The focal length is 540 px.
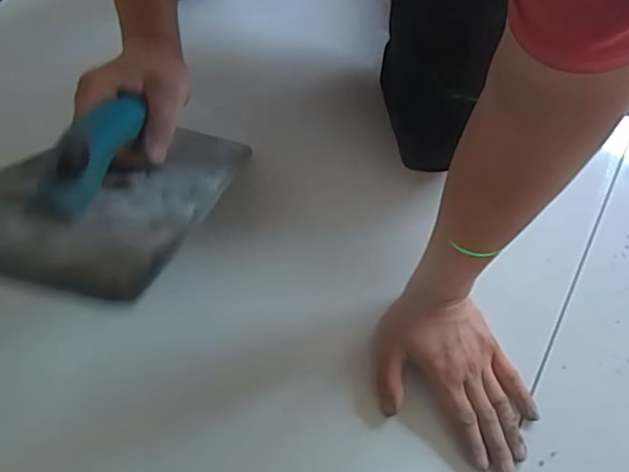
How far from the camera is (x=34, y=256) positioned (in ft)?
0.922

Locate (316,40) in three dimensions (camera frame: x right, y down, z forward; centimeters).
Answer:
(0.2, -26.3, 71.9)

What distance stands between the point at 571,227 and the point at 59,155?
1.758 ft

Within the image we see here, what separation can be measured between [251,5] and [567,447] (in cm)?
62.5

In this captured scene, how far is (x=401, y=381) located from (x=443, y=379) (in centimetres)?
3.6

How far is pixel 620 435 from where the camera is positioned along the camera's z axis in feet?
1.712

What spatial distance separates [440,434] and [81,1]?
0.926 meters

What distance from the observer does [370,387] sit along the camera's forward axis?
1.651 feet

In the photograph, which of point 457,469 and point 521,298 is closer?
point 457,469

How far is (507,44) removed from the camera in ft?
1.125

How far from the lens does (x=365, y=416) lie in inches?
19.53

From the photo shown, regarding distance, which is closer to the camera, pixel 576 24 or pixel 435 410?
pixel 576 24

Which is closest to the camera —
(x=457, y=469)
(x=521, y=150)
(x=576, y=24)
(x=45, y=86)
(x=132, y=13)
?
(x=576, y=24)

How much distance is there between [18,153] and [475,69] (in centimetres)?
73.4

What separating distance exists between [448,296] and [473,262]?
39mm

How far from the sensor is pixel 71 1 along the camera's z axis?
941 millimetres

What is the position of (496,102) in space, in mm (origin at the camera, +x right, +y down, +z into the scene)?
(118, -88, 359)

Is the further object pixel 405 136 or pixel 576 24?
pixel 405 136

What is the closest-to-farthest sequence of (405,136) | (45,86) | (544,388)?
(544,388) → (405,136) → (45,86)

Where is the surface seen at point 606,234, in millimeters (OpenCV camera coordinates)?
(325, -3, 626)

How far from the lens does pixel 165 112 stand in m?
0.387

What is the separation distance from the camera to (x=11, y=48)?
0.885 meters

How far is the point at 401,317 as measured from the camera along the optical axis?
0.502 metres
